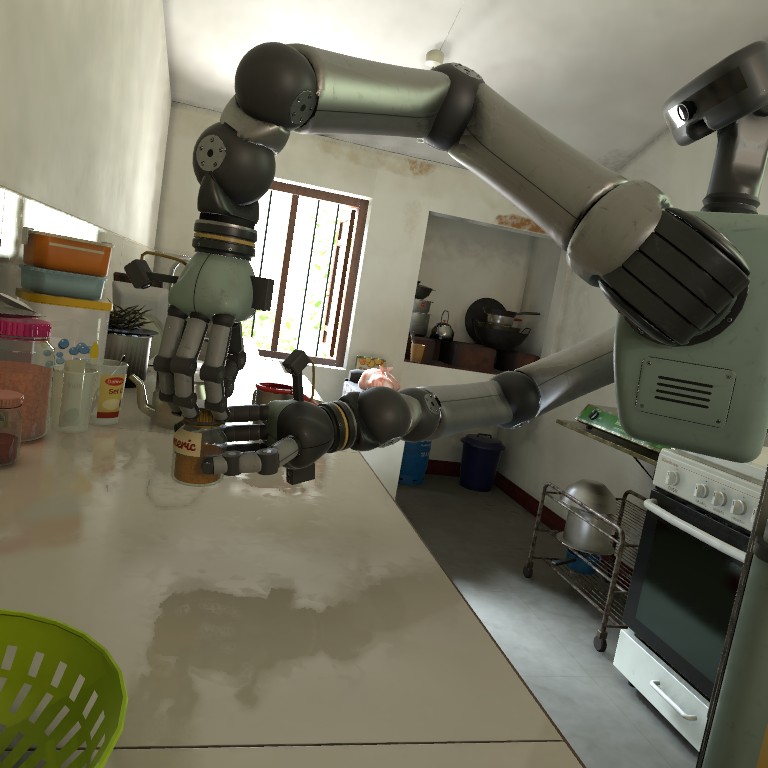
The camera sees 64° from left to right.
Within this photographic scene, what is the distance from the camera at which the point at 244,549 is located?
25.93 inches

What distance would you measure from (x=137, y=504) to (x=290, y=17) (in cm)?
251.4

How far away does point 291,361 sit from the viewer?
2.202ft

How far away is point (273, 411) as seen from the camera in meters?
0.682

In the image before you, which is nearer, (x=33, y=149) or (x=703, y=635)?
(x=33, y=149)

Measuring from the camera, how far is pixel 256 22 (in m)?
2.626

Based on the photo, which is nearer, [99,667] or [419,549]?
[99,667]

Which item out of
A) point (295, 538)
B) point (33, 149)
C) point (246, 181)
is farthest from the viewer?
point (33, 149)

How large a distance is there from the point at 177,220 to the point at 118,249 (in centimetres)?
102.9

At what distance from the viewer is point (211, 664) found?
1.483ft

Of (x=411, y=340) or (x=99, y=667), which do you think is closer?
(x=99, y=667)

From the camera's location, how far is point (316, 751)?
1.255 ft

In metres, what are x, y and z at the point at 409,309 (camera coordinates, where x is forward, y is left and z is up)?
(3.612, -0.151, 0.440)

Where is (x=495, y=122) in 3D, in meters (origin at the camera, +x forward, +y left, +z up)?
(0.689, -0.126, 0.295)

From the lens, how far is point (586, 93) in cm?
290.1

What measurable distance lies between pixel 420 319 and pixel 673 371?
322.0 centimetres

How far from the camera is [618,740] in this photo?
179.2 centimetres

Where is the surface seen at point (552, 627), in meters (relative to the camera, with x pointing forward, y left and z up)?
(2.422, -0.668, -0.965)

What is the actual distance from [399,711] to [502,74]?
9.698 feet

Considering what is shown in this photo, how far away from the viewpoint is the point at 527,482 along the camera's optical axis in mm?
4010

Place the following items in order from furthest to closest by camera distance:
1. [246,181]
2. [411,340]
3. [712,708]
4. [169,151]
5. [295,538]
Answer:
[411,340] → [169,151] → [712,708] → [295,538] → [246,181]

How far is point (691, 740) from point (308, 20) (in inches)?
116.33

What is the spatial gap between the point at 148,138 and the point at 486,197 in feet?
6.203
